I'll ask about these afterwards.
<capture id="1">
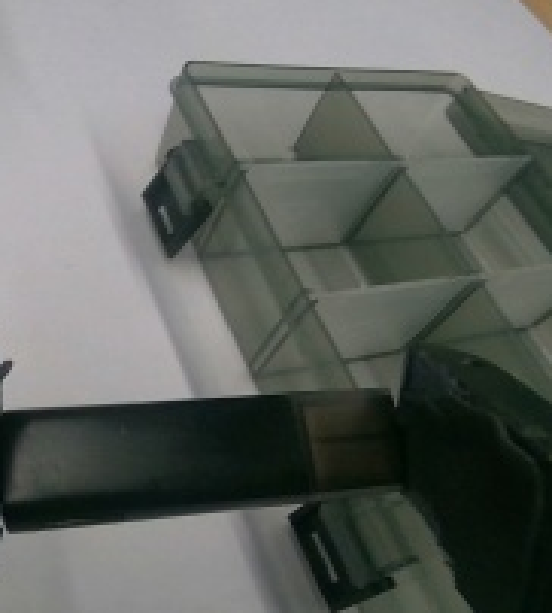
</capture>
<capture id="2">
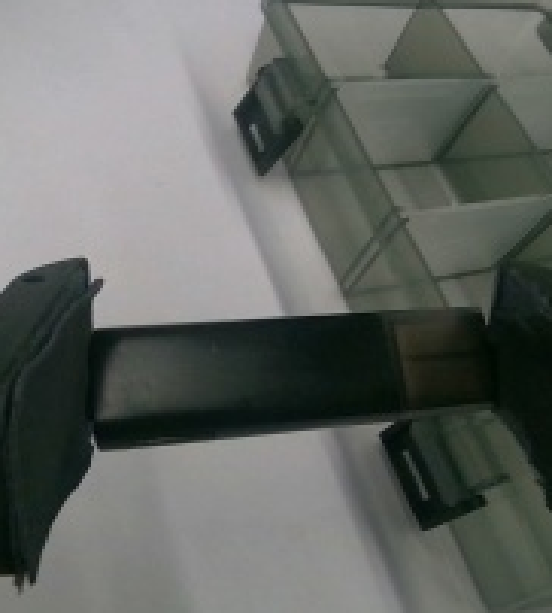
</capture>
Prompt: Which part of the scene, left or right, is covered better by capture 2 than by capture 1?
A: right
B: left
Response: B: left

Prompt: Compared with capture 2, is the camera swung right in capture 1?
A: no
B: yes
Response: B: yes

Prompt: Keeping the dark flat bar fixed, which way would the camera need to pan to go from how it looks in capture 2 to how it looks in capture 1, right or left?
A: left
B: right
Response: B: right

